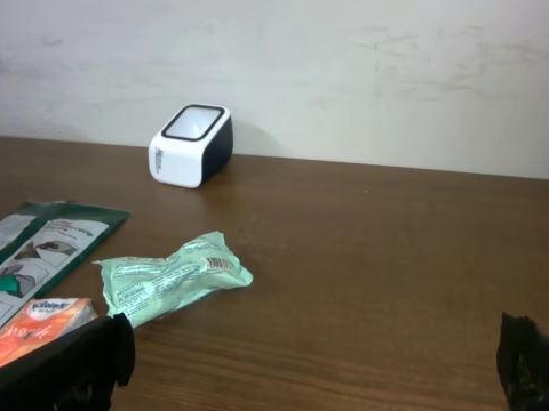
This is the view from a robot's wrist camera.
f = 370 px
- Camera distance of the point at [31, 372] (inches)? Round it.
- It's 3in away.
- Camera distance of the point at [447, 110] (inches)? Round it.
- It's 21in away.
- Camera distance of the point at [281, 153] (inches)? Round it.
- It's 25in away.
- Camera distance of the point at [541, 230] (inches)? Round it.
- It's 17in away.
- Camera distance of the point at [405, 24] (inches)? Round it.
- It's 20in away.
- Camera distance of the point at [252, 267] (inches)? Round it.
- It's 15in away.
